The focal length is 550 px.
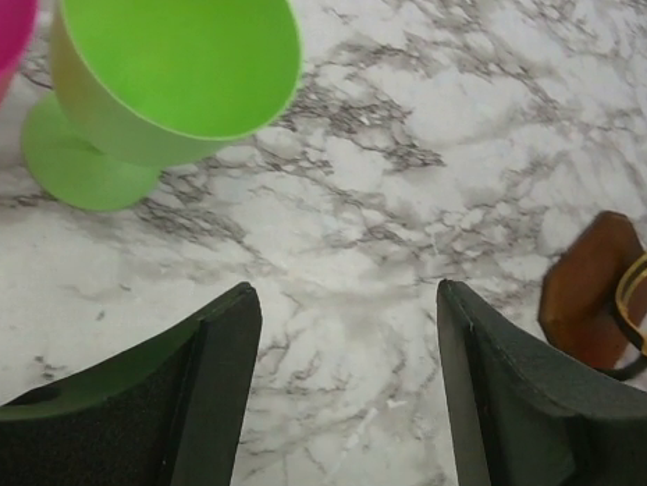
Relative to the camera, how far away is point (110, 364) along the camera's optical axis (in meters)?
0.094

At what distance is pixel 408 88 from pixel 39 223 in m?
0.304

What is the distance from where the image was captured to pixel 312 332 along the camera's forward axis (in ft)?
1.269

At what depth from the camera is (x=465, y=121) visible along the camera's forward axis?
0.501 m

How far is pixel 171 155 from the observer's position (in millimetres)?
210

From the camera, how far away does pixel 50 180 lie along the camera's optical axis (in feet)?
1.015

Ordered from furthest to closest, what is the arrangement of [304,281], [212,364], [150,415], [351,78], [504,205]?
[504,205], [351,78], [304,281], [212,364], [150,415]

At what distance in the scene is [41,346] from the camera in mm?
300

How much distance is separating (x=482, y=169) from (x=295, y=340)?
251 millimetres

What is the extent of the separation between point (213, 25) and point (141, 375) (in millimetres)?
189

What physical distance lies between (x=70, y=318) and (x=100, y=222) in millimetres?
55

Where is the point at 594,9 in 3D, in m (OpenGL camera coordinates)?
(0.352, 0.304, -0.665)

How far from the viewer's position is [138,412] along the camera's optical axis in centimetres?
7.5

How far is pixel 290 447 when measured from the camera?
367 mm

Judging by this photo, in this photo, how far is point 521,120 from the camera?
54.8 cm

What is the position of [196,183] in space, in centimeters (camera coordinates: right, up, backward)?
(-8.0, 3.8, -35.6)

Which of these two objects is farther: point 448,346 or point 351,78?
point 351,78

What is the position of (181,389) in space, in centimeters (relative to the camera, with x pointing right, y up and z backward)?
(-2.3, -2.3, -9.0)

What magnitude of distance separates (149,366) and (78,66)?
119mm

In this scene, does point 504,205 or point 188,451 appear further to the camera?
point 504,205

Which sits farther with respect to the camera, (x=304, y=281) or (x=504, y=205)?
(x=504, y=205)

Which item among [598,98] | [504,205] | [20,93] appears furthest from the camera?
[598,98]

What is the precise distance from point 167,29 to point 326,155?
0.182m
